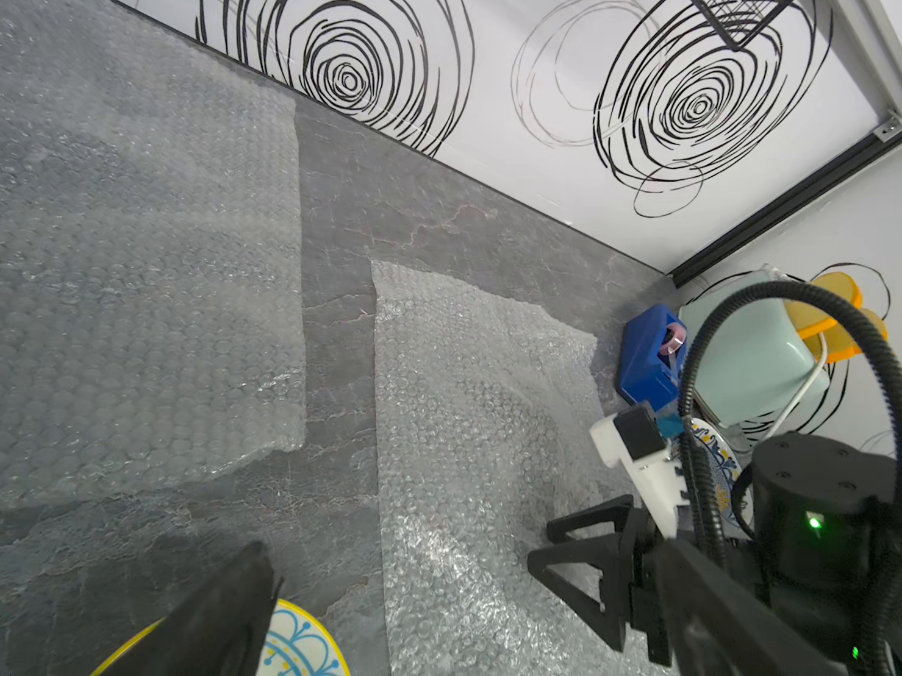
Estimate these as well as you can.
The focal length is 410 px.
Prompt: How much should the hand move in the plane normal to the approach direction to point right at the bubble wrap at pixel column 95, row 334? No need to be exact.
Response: 220 mm left / 33 mm down

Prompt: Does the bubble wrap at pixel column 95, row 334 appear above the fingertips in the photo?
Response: yes

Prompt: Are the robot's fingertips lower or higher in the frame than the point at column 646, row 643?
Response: higher

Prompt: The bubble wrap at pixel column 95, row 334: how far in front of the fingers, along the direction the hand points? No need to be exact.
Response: roughly 151 mm

